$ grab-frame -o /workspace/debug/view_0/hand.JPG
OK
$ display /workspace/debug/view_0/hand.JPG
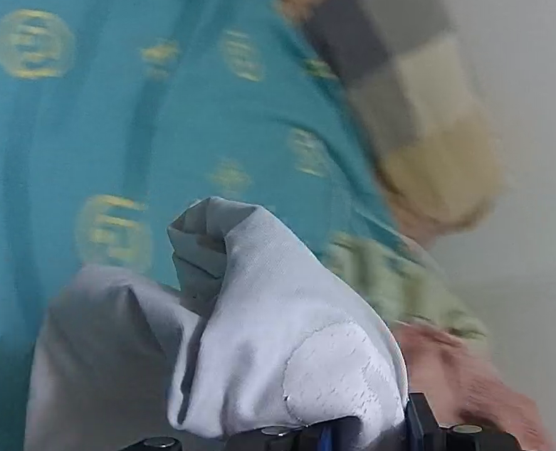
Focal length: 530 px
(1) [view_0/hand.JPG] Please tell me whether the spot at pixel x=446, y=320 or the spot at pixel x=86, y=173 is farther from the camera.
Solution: the spot at pixel x=446, y=320
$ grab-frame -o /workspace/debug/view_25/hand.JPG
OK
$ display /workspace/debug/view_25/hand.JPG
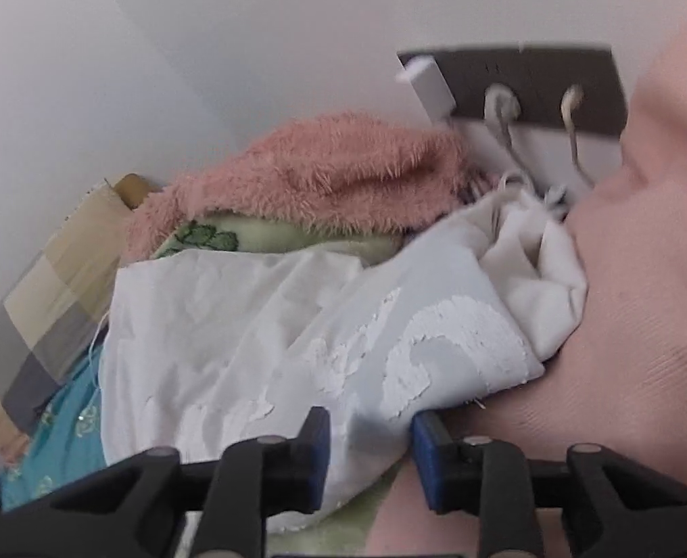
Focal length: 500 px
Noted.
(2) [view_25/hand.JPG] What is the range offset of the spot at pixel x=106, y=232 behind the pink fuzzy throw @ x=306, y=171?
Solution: around 0.685 m
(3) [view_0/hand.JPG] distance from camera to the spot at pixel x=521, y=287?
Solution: around 1.383 m
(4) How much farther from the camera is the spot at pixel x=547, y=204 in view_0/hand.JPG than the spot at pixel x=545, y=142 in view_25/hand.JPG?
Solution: 0.829 m
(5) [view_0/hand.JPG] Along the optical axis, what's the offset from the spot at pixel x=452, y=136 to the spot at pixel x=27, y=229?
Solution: around -0.680 m
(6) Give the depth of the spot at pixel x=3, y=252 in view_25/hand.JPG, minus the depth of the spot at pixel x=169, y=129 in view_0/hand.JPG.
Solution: 0.587 m
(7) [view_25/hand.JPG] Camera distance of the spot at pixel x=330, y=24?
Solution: around 0.570 m
